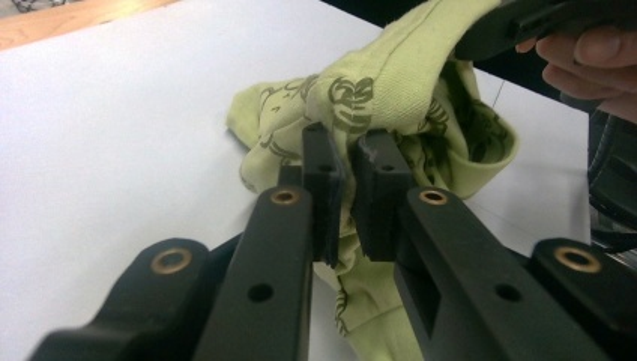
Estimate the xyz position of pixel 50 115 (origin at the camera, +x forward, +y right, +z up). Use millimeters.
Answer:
(245, -203, 49)

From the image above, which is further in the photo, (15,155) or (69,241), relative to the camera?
(15,155)

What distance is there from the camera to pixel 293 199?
81 mm

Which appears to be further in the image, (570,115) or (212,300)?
(570,115)

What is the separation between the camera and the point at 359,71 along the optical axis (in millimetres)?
107

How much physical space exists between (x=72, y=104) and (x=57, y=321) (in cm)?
17.5

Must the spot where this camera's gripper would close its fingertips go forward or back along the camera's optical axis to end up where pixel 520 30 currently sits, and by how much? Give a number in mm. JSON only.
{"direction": "forward", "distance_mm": 24}

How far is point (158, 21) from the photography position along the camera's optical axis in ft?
1.20

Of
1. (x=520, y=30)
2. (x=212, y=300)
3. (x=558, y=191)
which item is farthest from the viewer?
(x=558, y=191)

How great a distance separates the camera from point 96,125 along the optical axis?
0.25m

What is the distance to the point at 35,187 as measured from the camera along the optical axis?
20.3 centimetres

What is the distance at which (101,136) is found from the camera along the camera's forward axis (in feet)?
0.79

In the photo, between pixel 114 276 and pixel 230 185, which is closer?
pixel 114 276

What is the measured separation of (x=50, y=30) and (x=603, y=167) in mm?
583

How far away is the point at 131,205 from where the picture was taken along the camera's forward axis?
208 millimetres

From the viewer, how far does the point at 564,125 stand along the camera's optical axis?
1.201 ft

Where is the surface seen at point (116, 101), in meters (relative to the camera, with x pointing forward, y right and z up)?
(0.268, -0.167, 0.065)

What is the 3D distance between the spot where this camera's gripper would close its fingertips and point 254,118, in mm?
163

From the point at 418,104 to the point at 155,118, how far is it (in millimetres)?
230

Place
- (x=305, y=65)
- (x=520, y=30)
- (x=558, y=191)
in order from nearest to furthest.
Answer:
(x=520, y=30), (x=558, y=191), (x=305, y=65)

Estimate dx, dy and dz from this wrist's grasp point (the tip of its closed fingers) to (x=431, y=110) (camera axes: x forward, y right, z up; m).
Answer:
(0.022, 0.041, 0.023)

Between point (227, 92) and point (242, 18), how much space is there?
0.16 metres

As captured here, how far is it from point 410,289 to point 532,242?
0.22m

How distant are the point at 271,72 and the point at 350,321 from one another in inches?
10.44

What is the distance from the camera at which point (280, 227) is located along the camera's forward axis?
70 mm

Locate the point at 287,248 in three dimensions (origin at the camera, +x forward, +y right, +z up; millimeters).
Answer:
(64, -6, -14)

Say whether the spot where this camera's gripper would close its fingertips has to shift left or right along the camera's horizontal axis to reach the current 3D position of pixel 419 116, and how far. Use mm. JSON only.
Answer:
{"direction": "right", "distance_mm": 29}
